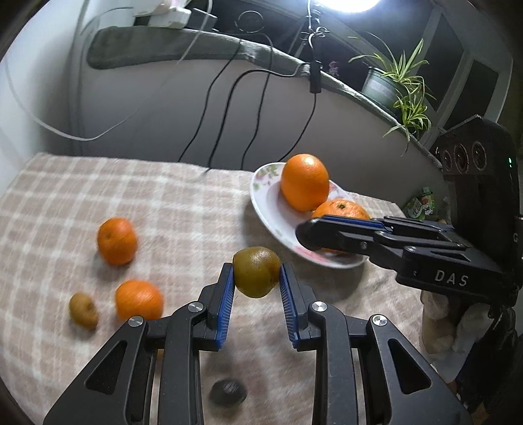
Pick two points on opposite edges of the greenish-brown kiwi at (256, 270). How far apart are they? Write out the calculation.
Actual size ≈ 3.2 cm
Endpoints: (256, 246), (256, 298)
Size in the image = 298 - 246 = 52 px
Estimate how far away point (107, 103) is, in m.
0.257
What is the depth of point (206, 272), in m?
0.170
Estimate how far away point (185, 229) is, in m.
0.192
